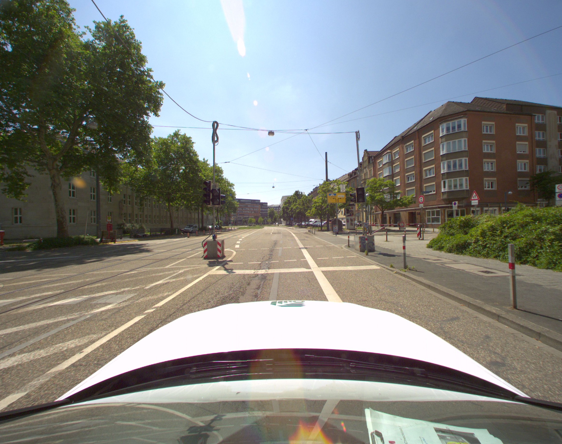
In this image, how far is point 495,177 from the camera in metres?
30.3

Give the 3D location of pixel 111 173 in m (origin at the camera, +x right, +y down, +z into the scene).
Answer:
(-16.95, -4.56, 20.56)

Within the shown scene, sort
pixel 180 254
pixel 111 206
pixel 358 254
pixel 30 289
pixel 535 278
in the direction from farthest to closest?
pixel 111 206 > pixel 180 254 > pixel 358 254 > pixel 30 289 > pixel 535 278

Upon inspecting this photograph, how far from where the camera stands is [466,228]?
9694 millimetres

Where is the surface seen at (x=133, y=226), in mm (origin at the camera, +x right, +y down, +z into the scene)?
(-29307, 1149, 40784)

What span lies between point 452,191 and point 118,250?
38.7 metres

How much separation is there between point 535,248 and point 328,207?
73.4ft

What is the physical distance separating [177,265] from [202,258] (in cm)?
141

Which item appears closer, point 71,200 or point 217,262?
point 217,262

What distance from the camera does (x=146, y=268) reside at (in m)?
7.68

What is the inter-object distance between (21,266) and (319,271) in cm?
1220

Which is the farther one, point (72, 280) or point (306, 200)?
point (306, 200)

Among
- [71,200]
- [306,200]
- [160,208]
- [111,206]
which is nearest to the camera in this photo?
[71,200]

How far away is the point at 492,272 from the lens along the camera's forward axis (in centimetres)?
550

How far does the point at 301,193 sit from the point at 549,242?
62247mm

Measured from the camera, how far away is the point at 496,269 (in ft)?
19.2

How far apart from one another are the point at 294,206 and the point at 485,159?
1520 inches

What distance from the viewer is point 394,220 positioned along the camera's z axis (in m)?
43.0

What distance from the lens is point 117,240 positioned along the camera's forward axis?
77.9ft

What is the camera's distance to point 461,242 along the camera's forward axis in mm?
8320

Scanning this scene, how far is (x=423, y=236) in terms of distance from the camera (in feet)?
59.6

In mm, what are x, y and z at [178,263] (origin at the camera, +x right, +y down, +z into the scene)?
(-4304, 1696, 8485)

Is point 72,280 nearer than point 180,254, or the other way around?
point 72,280
